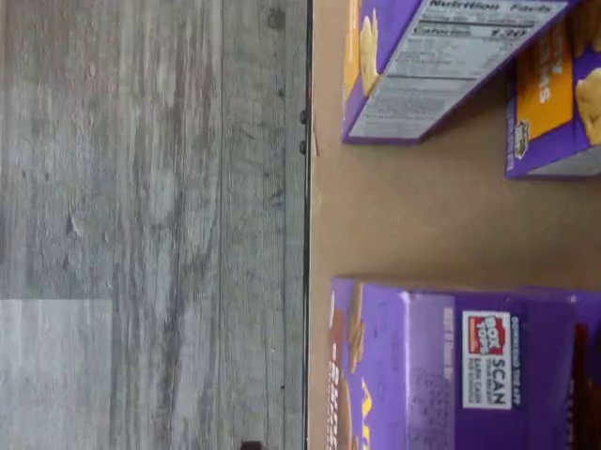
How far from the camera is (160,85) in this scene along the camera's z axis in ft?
1.376

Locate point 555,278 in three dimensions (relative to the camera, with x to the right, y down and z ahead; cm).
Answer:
(15.4, 2.7, 35.5)

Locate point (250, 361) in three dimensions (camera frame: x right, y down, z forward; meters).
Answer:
(-0.043, 0.092, 0.413)

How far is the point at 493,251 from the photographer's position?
1.164ft

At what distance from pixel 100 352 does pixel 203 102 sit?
19.6 centimetres

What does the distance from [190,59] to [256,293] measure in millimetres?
181

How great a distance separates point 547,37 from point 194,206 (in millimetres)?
253

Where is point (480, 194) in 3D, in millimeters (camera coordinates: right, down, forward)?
(108, -26, 356)

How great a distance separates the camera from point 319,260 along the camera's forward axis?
0.352 meters

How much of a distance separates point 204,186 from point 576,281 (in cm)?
26.0

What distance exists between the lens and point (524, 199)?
0.356 m

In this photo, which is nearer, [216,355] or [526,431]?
[526,431]

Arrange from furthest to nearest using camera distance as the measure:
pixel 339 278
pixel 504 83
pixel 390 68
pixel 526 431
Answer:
pixel 504 83, pixel 339 278, pixel 390 68, pixel 526 431

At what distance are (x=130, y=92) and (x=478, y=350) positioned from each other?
1.146 feet

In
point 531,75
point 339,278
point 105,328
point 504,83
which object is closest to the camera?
point 339,278

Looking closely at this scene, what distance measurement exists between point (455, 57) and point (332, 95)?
0.157 meters

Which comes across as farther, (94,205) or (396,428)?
(94,205)

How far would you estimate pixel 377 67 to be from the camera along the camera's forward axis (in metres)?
0.223

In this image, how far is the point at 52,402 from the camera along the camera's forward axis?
1.323 feet

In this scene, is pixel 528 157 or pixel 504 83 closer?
pixel 528 157

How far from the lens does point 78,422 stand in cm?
40.3

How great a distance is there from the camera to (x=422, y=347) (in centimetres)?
14.8

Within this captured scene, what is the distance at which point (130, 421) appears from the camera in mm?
405
